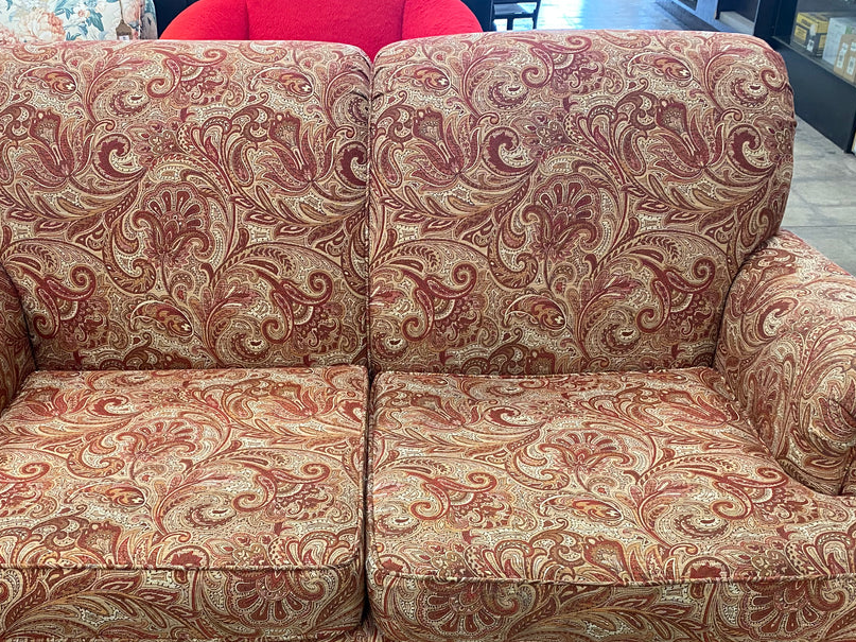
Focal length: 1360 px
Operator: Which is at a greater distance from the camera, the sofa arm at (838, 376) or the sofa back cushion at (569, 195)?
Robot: sofa back cushion
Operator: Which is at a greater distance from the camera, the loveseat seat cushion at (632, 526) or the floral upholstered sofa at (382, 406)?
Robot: floral upholstered sofa
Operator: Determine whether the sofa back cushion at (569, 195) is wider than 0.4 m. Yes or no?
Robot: yes
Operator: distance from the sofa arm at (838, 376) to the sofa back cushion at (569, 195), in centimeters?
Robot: 49.3
